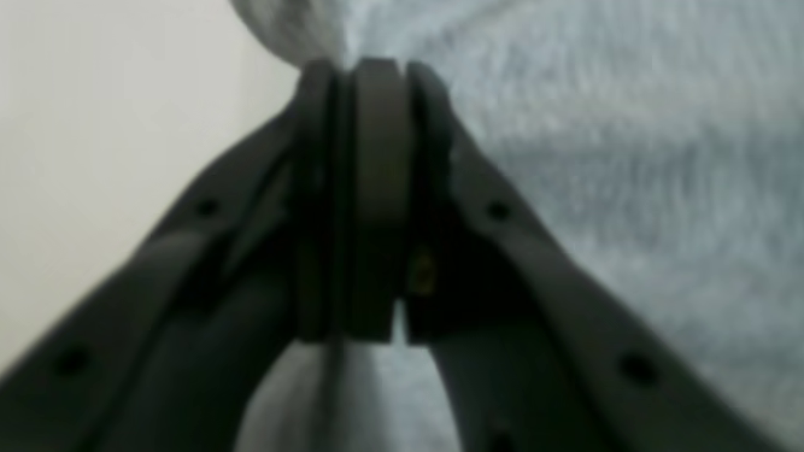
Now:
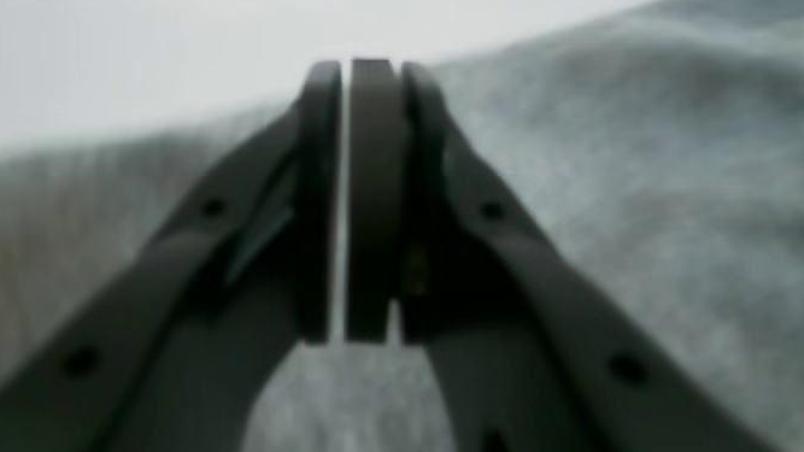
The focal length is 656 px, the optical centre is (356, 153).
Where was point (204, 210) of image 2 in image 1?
on the gripper
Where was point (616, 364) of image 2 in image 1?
on the gripper
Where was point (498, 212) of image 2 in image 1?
on the gripper
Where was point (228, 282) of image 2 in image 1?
on the gripper
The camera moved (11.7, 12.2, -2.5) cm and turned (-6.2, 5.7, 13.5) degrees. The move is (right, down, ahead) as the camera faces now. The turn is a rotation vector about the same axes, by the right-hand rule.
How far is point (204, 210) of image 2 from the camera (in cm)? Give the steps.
In image 1: it moves with the camera, so can't triangulate
Estimated depth ≈ 8.6 cm
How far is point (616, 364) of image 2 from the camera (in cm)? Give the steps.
In image 1: it moves with the camera, so can't triangulate
Estimated depth ≈ 6.4 cm
